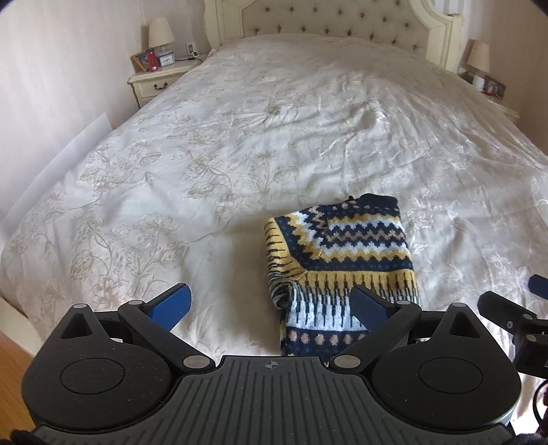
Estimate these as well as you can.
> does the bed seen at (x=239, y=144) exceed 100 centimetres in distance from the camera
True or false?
False.
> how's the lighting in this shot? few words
bright and fairly even
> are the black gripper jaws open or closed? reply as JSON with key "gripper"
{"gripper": "open"}
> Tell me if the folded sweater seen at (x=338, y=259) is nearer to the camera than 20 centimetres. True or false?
False.
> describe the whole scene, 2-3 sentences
A bedroom with a large bed under a white patterned cover, with a tufted headboard at the far end and a nightstand and lamp on each side. A dark knit garment with cream zigzag bands lies on the bed. The black gripper is in the foreground.
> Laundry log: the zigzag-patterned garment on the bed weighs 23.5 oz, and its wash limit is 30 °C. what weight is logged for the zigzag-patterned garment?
The logged weight is 23.5 oz.
